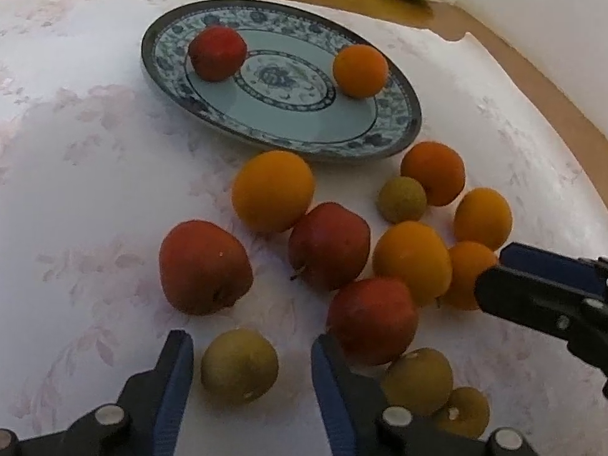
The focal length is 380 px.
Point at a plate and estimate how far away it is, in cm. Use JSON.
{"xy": [390, 130], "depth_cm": 20.8}
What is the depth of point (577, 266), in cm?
13.3
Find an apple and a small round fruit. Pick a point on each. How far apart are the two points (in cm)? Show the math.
Apple: at (216, 52), depth ≈ 18.7 cm
Small round fruit: at (238, 366), depth ≈ 11.0 cm
Offset in the image plane ≈ 13.9 cm
Depth offset = 18.7 - 11.0 = 7.7 cm
Straight-line distance = √(offset in the image plane² + depth offset²) = √(13.9² + 7.7²) = 15.9 cm
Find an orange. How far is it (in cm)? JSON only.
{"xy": [360, 69], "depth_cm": 20.5}
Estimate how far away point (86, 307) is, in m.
0.128
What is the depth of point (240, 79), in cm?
21.2
